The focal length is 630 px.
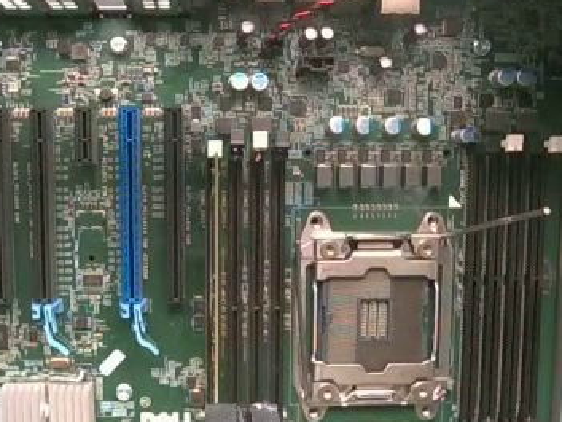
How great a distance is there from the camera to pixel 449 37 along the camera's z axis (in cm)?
31.0

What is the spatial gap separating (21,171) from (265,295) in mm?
130

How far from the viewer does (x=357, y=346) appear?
30.9 cm

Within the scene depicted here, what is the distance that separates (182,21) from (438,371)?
0.686 feet

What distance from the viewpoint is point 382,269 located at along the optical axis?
12.11 inches

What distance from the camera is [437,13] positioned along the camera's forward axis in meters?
0.308

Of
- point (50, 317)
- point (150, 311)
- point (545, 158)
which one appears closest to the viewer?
point (50, 317)

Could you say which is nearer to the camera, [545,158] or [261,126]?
[261,126]

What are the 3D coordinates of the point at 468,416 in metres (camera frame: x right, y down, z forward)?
(0.092, 0.102, 0.319)

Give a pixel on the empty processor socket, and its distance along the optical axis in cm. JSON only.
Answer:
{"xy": [373, 319], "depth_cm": 31.0}

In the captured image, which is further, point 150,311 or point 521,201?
point 521,201

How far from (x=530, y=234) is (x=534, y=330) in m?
0.047

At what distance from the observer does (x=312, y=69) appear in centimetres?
28.8

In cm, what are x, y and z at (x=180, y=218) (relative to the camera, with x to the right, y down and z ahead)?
(-4.7, 0.4, 28.9)

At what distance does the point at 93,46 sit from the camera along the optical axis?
0.286 metres

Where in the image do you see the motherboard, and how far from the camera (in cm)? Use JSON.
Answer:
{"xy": [96, 239], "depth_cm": 29.1}

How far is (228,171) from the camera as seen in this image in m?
0.294

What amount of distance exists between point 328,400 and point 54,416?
0.431ft

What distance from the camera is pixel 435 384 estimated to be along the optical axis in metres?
0.316
